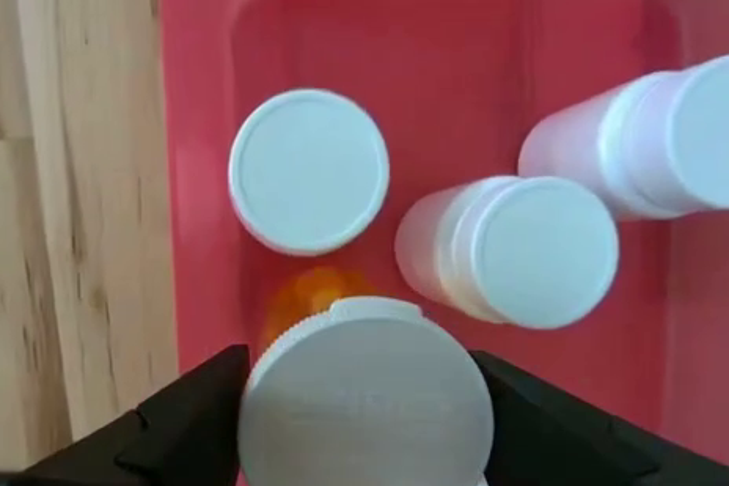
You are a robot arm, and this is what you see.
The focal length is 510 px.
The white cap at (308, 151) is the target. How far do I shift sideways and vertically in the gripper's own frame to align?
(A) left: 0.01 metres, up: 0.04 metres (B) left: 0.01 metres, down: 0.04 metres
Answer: A
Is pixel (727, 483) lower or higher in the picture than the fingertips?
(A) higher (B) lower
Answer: B
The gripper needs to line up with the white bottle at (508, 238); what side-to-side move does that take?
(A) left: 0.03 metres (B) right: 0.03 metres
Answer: B
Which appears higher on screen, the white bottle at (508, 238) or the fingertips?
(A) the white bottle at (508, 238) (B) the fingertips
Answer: A
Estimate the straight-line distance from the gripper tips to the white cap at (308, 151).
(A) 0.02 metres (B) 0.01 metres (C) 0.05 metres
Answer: C
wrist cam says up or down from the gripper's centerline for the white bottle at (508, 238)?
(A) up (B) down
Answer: A
